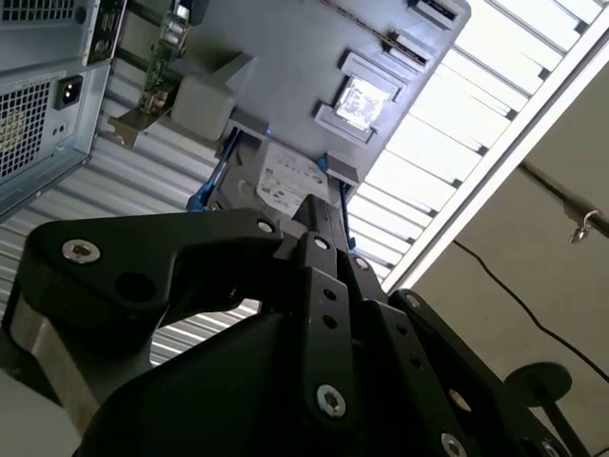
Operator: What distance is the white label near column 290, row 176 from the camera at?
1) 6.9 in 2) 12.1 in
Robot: 2)
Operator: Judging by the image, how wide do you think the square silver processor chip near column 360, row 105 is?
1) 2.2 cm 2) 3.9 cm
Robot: 2)
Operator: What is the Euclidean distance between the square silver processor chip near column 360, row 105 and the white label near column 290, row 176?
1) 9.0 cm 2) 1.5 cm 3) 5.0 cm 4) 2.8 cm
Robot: 1)
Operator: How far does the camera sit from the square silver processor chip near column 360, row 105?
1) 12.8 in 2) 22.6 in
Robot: 1)
